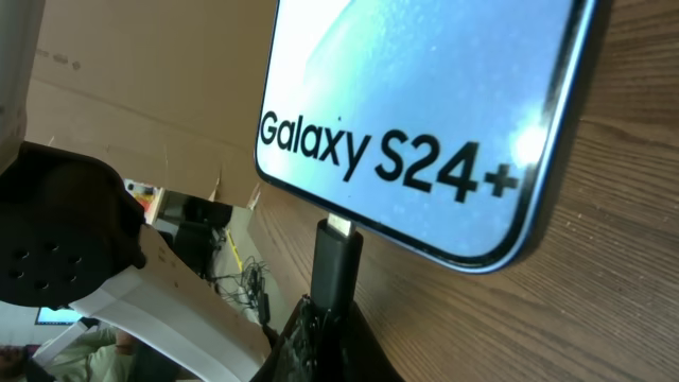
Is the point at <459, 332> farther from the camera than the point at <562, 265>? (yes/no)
yes
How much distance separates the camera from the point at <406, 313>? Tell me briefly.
0.412 metres, roughly.
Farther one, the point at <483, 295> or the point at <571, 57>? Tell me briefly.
The point at <483, 295> is more distant.
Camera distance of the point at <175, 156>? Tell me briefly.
0.780 metres from the camera.
